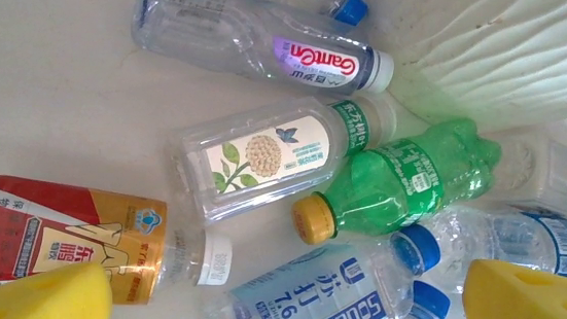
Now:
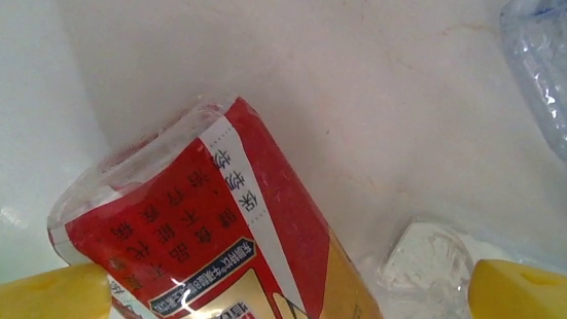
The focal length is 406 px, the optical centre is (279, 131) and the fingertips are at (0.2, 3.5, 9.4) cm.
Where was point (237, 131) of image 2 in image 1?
out of view
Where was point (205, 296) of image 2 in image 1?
[34, 253]
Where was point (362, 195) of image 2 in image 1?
[145, 167]
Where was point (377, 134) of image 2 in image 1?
[127, 132]
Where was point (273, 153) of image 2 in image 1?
[18, 182]
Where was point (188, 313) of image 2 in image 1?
[34, 265]
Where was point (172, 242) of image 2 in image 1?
out of view
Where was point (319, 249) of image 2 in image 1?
[82, 198]
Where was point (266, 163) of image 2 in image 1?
[15, 186]
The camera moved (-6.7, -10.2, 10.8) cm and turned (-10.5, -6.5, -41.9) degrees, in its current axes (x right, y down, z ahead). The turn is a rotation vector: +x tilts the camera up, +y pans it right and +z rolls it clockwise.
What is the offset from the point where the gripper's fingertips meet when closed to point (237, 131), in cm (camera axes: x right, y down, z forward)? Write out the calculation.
In image 1: out of view, so can't triangulate
Depth ≈ 9.5 cm
Right of the camera = (x - centre x) * depth / focal length = (237 - 279) * 9.5 / 406 = -1.0 cm
Down from the camera = (y - centre y) * depth / focal length = (131 - 131) * 9.5 / 406 = 0.0 cm
Offset = (right, down, depth) - fingertips = (-1.0, 0.0, 9.5) - (0.2, 3.5, 9.4) = (-1.2, -3.5, 0.1) cm
If I closed now, would that point be between the fingertips? no
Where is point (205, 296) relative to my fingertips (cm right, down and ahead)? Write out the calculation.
In image 1: (34, 253)
Lens distortion: small
With the camera's turn undone = (34, 253) rotated by (10.5, 6.5, 41.9) degrees = (97, 11)
Disparity in y = 11 - 296 = -285 px
Pixels from centre = 11 - 131 = -120 px
Depth = (focal length * move down - pixels from centre * move ahead) / disparity = (406 * (-10.2) - (-120) * 10.8) / (-285) = (-4141.2 - (-1296)) / (-285) = -2845.2 / (-285) = 10.0 cm
Right of the camera = (x - centre x) * depth / focal length = (205 - 279) * 10.0 / 406 = -1.8 cm
Down from the camera = (y - centre y) * depth / focal length = (296 - 131) * 10.0 / 406 = 4.1 cm
Offset = (right, down, depth) - fingertips = (-1.8, 4.1, 10.0) - (0.2, 3.5, 9.4) = (-2.0, 0.6, 0.6) cm
If I closed now, would that point be between the fingertips? maybe
